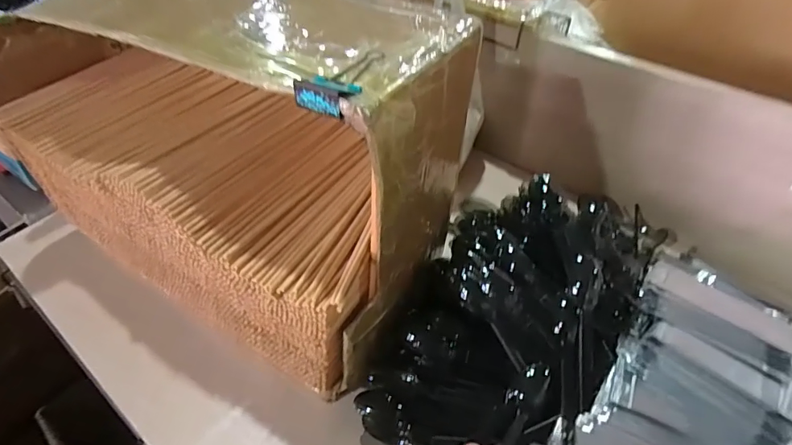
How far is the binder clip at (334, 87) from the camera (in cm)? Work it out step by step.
Edges: (293, 91), (384, 56)
True span ≈ 6.9 cm
Span in pixels = √((384 - 293)² + (91 - 56)²) = 97 px
Focal length ≈ 460 px
Depth = focal length × true span / span in pixels = 460 × 6.9 / 97 = 32.7 cm
